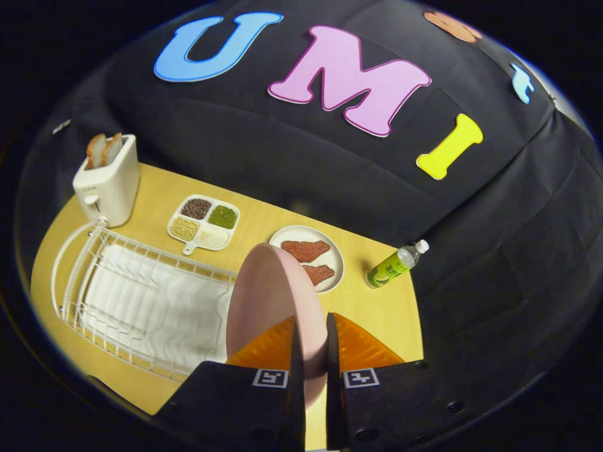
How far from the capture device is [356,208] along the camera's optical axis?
719mm

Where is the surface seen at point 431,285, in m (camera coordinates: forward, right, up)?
(0.824, 0.631, -0.331)

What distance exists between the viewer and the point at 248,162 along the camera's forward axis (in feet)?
1.866

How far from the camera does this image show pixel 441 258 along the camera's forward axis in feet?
2.624

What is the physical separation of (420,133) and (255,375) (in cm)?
67.6

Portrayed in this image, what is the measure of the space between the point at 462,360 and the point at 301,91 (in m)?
1.283

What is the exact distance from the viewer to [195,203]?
50.3 cm

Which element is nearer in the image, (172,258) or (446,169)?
(172,258)

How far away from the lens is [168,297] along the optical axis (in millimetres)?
313

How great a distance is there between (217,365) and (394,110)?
631 millimetres

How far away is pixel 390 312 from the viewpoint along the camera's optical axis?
18.96 inches

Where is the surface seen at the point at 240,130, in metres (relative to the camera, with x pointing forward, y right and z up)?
(0.487, -0.171, 0.296)

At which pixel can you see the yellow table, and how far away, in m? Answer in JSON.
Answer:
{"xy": [377, 314], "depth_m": 0.467}

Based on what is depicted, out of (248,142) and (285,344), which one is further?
(248,142)

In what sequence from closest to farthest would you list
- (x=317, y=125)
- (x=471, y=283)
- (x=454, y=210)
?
(x=317, y=125)
(x=471, y=283)
(x=454, y=210)

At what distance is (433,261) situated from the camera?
83.7 cm

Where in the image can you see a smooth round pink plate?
(267, 301)

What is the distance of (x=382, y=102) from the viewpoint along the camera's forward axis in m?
0.414

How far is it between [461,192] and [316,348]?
2.909ft

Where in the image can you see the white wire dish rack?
(132, 294)

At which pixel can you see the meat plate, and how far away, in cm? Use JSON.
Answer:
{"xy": [335, 280], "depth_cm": 47.8}
